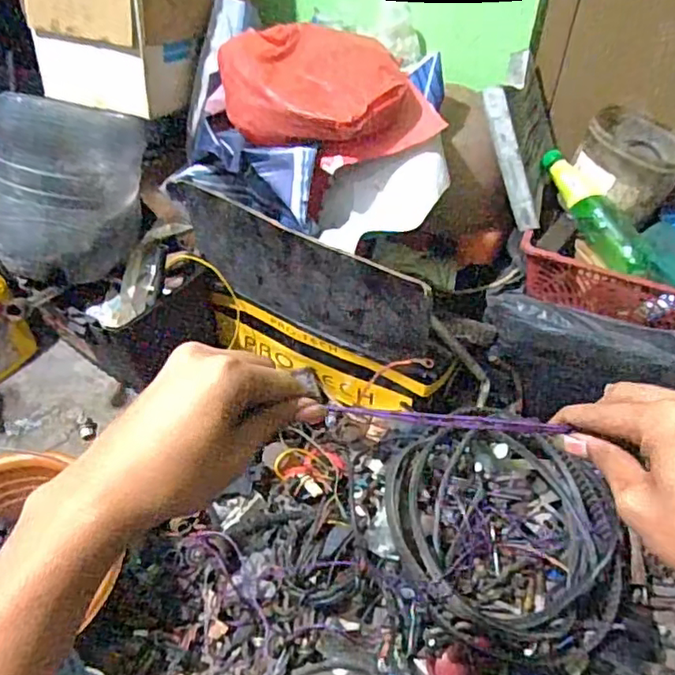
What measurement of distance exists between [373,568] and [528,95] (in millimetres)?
669

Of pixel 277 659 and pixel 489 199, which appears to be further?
pixel 489 199

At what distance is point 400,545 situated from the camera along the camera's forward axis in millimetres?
721

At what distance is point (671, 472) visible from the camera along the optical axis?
0.302 metres

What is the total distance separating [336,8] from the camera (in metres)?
0.957

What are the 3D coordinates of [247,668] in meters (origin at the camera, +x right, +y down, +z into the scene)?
(-0.108, 0.394, 0.728)

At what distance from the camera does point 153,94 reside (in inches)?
32.21

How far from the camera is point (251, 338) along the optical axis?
1.017 m

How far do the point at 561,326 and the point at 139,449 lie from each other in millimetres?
677

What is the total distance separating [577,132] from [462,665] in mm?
759

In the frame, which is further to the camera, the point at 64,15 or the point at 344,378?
the point at 344,378

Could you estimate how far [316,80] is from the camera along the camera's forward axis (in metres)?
0.724

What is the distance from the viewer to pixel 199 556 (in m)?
0.794

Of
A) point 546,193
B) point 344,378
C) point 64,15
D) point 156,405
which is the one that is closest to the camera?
point 156,405

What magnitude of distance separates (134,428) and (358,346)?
0.599 metres

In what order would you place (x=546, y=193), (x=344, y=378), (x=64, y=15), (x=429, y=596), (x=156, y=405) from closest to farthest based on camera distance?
(x=156, y=405), (x=429, y=596), (x=64, y=15), (x=546, y=193), (x=344, y=378)

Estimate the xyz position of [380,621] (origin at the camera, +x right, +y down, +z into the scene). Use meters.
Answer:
(0.051, 0.336, 0.722)

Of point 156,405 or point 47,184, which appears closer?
point 156,405

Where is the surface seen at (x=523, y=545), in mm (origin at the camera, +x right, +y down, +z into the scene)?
(239, 267, 787)

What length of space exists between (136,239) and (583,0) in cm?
74.2

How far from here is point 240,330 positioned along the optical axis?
39.67 inches

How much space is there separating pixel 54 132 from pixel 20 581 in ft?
2.398

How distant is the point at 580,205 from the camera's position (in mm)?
845
